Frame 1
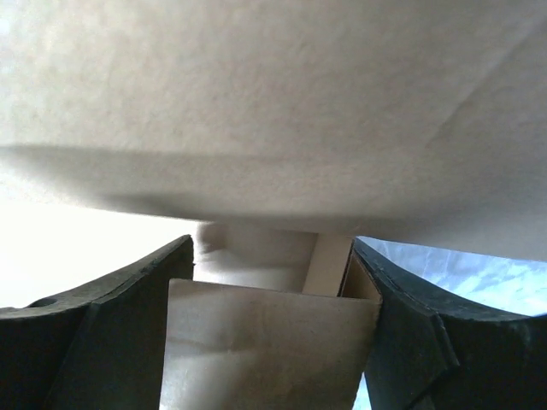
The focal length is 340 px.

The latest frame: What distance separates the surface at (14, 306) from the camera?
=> 0.178 metres.
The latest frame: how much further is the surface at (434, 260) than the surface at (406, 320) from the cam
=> 0.080 metres.
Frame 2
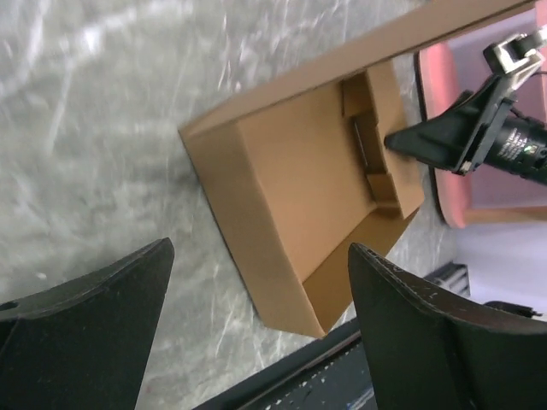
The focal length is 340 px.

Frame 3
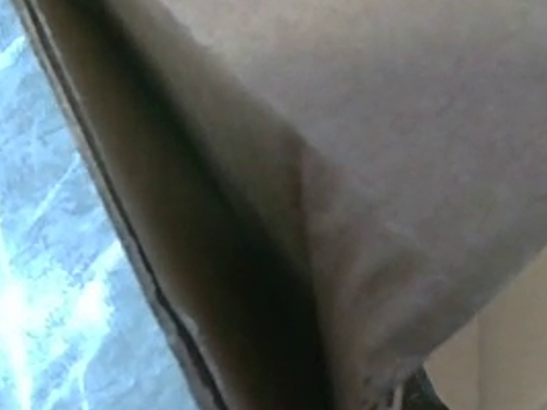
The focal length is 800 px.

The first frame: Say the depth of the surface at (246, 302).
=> 0.104 metres.
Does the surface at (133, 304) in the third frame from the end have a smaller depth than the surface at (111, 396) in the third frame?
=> Yes.
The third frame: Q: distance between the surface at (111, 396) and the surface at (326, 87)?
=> 0.242 metres.
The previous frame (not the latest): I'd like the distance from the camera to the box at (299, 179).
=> 0.347 metres.
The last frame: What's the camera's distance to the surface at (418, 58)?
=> 0.078 metres.
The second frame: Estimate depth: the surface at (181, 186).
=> 0.252 metres.
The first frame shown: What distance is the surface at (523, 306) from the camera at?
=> 0.164 metres.
